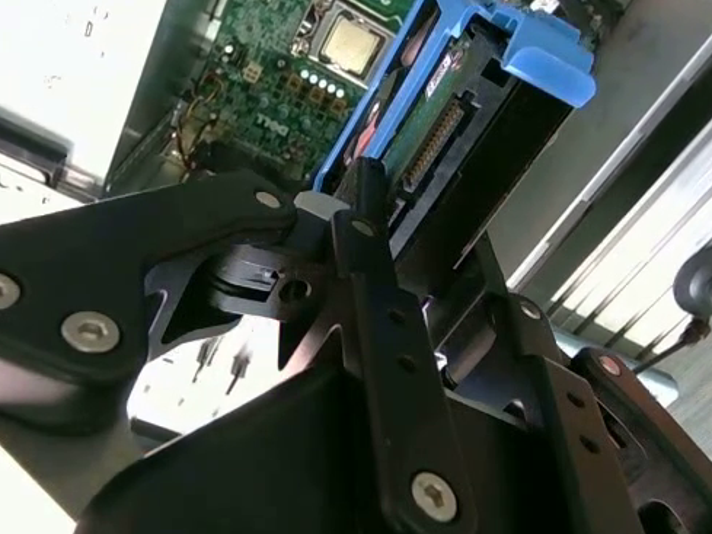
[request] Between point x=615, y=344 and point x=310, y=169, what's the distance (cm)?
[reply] ~35.9 cm
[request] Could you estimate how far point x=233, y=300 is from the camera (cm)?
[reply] ~10.8 cm
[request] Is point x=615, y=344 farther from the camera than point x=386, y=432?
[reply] Yes
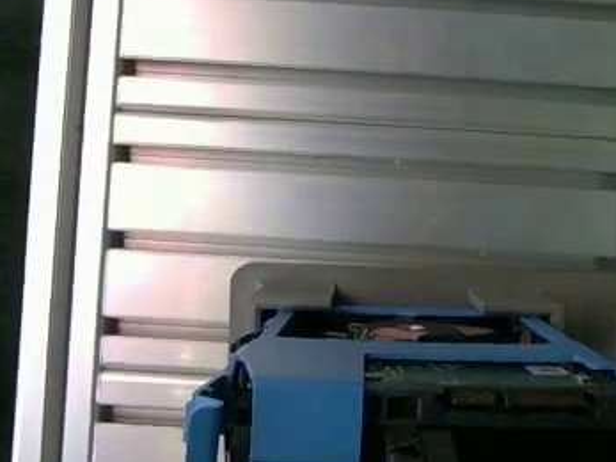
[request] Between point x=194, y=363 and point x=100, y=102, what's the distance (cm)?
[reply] ~12.8 cm
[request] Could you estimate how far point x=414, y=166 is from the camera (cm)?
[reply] ~32.2 cm
